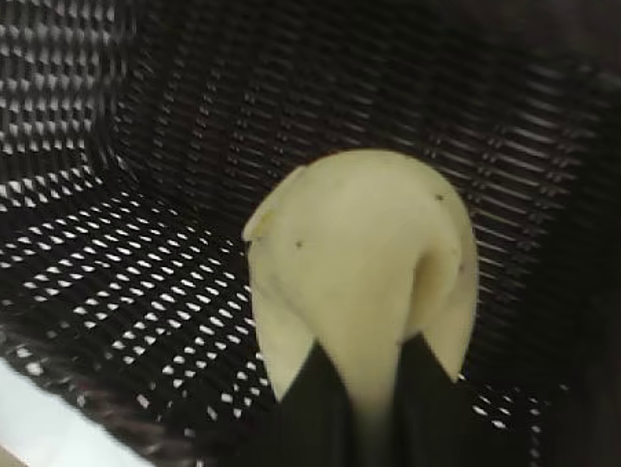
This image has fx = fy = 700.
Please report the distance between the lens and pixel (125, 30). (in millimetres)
272 mm
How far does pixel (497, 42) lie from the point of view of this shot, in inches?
8.5 in
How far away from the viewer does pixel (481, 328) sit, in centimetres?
23.5 cm
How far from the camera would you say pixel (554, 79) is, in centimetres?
21.0 cm
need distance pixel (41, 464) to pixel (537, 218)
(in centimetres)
25.3 cm
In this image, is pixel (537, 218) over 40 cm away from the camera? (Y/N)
N
